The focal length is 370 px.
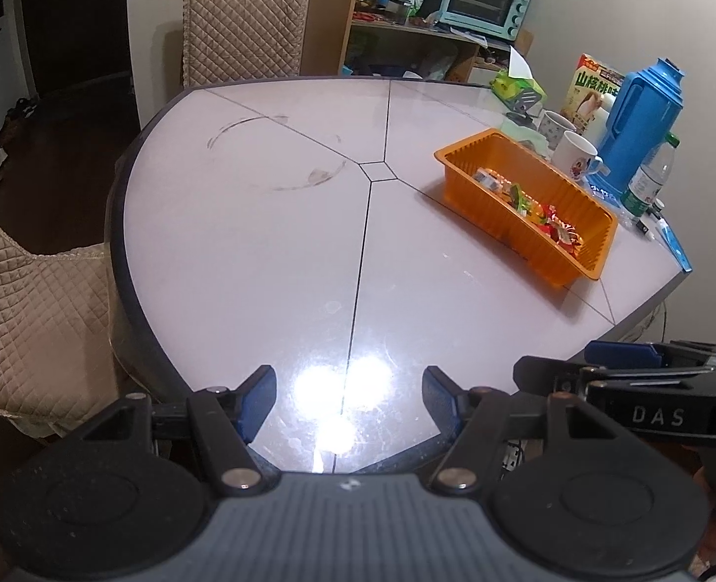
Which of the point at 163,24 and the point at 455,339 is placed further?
the point at 163,24

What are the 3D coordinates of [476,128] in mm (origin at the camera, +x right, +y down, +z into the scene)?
(256, -345, 709)

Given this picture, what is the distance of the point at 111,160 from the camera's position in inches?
59.95

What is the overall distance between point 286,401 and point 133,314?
18.0 centimetres

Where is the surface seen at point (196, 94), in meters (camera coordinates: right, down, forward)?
(-0.320, -0.389, 0.607)

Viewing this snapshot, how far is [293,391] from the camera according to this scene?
31.8 cm

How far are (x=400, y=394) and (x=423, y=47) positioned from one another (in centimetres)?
168.1

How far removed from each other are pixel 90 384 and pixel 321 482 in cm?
72.0

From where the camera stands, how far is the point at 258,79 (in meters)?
0.676

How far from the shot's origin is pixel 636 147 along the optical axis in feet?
1.870

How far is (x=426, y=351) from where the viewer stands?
36.8cm

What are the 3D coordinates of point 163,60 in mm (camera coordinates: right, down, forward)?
(-788, -934, 1132)

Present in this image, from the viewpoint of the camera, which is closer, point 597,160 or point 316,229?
point 316,229

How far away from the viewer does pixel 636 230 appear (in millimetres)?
628

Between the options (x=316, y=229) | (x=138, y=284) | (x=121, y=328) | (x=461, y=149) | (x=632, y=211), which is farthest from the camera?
(x=632, y=211)

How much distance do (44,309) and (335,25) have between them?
4.077 feet

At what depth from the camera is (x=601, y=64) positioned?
64.7 centimetres

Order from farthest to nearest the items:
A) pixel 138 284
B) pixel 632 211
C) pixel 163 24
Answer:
pixel 163 24, pixel 632 211, pixel 138 284

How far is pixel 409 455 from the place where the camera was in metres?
0.302

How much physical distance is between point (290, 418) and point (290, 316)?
4.06 inches

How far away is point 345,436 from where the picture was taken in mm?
303

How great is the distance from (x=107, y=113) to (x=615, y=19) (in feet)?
9.187

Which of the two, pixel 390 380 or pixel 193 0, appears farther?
pixel 193 0
